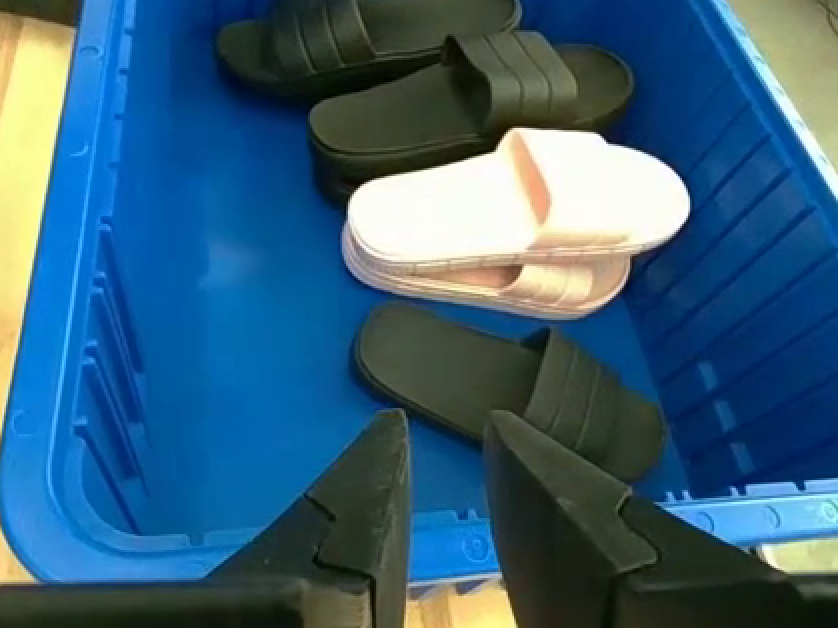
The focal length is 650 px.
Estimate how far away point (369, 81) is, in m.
0.57
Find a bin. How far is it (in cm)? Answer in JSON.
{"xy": [187, 409], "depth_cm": 43.5}
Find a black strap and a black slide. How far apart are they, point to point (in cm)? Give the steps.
Black strap: at (519, 87), depth ≈ 49.2 cm
Black slide: at (457, 373), depth ≈ 46.3 cm
Offset in the image plane ≈ 22.0 cm
Depth offset = 49.2 - 46.3 = 2.9 cm
Total distance = √(offset in the image plane² + depth offset²) = √(22.0² + 2.9²) = 22.2 cm
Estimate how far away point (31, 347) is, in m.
0.23
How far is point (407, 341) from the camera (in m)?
0.47
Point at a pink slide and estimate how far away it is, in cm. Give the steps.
Position in the image: (559, 201)
Edges: (349, 209), (685, 187)
Apparent size = √((685 - 349)² + (209 - 187)²) = 337 px
True size ≈ 25.1 cm
Depth = focal length × true size / apparent size = 650 × 25.1 / 337 = 48.4 cm
